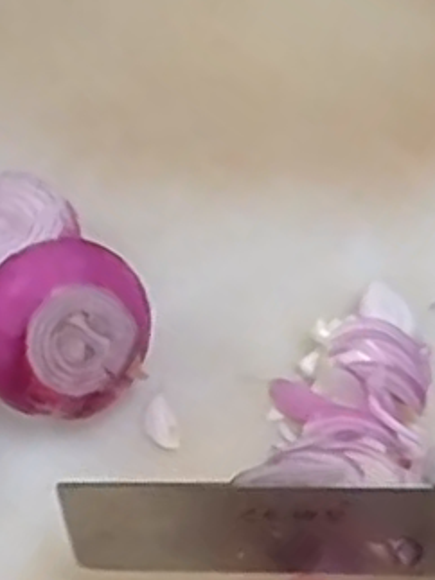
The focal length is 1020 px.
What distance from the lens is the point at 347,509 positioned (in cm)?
44.0

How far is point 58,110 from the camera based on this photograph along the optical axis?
2.301 feet

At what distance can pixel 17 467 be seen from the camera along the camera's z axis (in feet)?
1.783

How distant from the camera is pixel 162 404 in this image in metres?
0.570

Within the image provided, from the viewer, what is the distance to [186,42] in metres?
0.730

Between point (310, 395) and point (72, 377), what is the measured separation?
0.131 metres

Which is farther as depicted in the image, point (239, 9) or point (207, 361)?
point (239, 9)

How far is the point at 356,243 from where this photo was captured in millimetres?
622

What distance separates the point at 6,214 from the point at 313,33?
26.7 cm

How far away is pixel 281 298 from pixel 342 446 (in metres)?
0.121

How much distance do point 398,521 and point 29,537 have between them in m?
0.198

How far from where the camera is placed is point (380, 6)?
0.723 m

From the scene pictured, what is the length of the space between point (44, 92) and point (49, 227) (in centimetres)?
16.2

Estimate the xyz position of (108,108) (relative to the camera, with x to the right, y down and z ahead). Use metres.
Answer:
(-0.074, -0.123, 0.703)

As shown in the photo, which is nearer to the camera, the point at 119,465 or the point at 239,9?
the point at 119,465

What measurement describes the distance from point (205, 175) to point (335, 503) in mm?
293

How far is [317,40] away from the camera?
71.8 centimetres

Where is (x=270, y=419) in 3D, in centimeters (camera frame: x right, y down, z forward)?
(3.0, 7.2, 56.5)

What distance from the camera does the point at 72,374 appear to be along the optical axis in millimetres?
524

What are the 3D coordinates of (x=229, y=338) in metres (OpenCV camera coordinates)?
(0.007, 0.029, 0.599)
